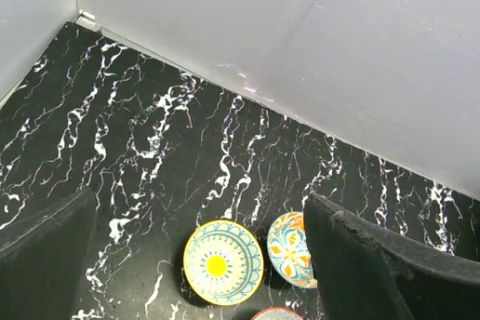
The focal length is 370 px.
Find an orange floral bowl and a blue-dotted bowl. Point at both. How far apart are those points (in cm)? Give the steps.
Orange floral bowl: at (288, 253), depth ~ 61.7 cm
Blue-dotted bowl: at (222, 253), depth ~ 58.0 cm
Gap across the image ~ 11.5 cm
Depth gap = 61.7 - 58.0 = 3.7 cm
Total distance = sqrt(gap across the image**2 + depth gap**2) = sqrt(11.5**2 + 3.7**2) = 12.1 cm
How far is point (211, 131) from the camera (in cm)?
69.5
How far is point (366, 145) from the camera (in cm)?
77.7
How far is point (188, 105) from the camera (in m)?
0.71
